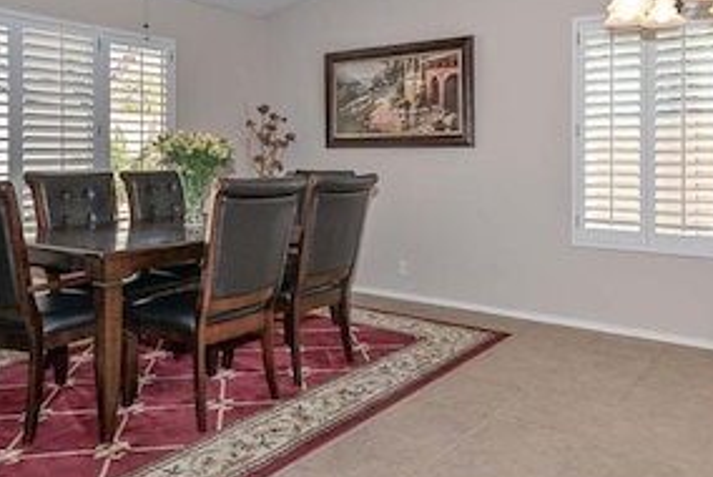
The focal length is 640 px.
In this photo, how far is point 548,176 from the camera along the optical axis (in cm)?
454

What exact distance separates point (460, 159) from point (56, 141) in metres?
2.99

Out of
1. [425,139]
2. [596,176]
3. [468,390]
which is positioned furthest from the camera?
[425,139]

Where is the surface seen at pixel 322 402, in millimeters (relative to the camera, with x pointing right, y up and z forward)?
(-156, -772, 3246)

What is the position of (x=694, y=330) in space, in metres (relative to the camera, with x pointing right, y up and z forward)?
(2.14, -0.55, 4.08)

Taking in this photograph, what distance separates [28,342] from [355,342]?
1965mm

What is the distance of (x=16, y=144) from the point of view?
438 centimetres

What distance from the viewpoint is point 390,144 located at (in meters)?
5.35

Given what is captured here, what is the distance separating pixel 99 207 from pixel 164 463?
74.4 inches

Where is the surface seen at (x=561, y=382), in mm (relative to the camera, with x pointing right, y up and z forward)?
(1100, -744, 3507)

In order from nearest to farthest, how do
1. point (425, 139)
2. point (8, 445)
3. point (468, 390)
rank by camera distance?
point (8, 445)
point (468, 390)
point (425, 139)

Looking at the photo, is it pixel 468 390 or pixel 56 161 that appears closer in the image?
pixel 468 390

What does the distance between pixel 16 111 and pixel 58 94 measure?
33 cm

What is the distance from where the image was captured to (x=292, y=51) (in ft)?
19.4

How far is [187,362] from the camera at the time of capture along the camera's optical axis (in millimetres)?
3855

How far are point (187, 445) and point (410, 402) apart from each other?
1.07 m

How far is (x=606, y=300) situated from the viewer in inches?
173

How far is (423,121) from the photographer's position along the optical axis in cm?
511

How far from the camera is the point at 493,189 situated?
4837 millimetres

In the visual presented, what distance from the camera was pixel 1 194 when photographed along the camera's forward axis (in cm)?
257

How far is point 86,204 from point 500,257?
290 cm

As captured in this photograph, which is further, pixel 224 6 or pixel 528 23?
pixel 224 6

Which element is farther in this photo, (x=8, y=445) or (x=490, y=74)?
(x=490, y=74)
